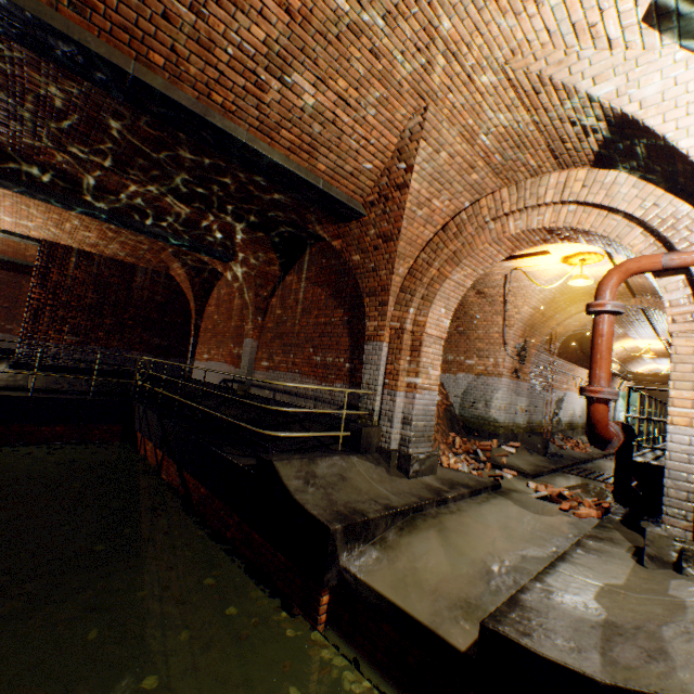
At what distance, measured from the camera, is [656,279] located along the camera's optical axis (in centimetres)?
393

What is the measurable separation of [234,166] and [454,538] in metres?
6.12

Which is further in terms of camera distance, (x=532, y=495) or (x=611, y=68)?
(x=532, y=495)

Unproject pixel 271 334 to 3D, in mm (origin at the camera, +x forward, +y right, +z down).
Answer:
(9688, -2104, -348)

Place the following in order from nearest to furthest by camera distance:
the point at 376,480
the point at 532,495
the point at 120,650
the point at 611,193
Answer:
the point at 611,193 < the point at 376,480 < the point at 532,495 < the point at 120,650

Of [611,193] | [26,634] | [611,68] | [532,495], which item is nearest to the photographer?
[611,68]

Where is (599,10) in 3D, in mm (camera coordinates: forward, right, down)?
(2744, 1994, -2663)

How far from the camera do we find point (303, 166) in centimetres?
499

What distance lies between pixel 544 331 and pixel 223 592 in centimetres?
1045

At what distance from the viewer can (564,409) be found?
14.4 metres

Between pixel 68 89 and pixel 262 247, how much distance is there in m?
4.76

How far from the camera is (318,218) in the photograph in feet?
21.8

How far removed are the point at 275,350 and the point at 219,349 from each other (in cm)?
361

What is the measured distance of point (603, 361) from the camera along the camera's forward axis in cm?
399

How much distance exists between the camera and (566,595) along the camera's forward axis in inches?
116

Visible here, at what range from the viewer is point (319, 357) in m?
8.02

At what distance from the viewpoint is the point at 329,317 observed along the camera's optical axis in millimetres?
7988

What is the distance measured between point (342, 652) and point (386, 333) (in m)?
4.52

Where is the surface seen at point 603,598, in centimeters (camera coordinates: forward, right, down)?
(294, 217, 213)

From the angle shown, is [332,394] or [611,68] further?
[332,394]

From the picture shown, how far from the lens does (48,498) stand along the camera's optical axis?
9062mm

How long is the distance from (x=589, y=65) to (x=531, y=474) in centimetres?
743
